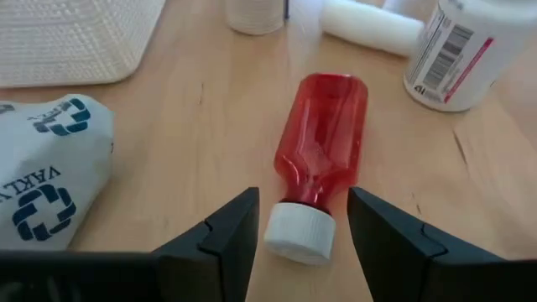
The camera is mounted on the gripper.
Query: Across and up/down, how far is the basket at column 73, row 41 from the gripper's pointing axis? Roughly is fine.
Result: You'd move 13 centimeters to the left and 6 centimeters up.
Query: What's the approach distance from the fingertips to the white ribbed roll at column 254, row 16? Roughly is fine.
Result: 16 centimeters from the fingertips.
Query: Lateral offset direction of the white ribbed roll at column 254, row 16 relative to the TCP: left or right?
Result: From what I can see, left.
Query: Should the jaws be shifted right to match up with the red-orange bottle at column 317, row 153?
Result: Yes.
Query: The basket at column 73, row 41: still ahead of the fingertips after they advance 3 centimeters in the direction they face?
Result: Yes.
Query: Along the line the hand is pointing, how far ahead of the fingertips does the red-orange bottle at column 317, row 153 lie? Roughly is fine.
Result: Approximately 3 centimeters.
